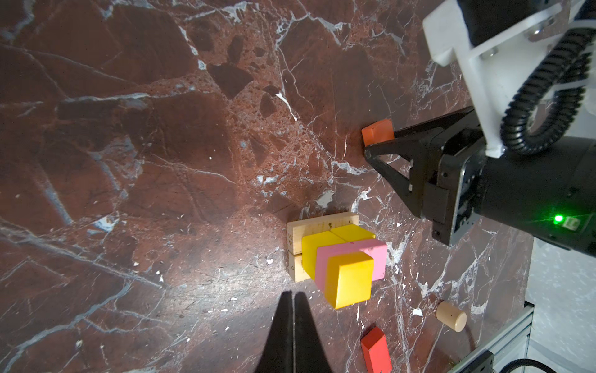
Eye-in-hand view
To centre the tan cylinder at pixel (x=452, y=316) in the photo, should the camera be panned left or right?
=> right
If a divider were set up midway between the yellow-orange cube at pixel (x=348, y=284) and the tan cylinder at pixel (x=452, y=316), which compartment would the tan cylinder at pixel (x=452, y=316) end up in, from the camera's view: left or right?
=> right
Should the photographer's focus distance for the tan cylinder at pixel (x=452, y=316) be set nearer or farther compared with that for the pink brick at pixel (x=373, y=246)?
=> farther
In a coordinate system for this image where y increases upward, would the pink brick at pixel (x=373, y=246) get a lower y value than the tan cylinder at pixel (x=452, y=316)?
=> no
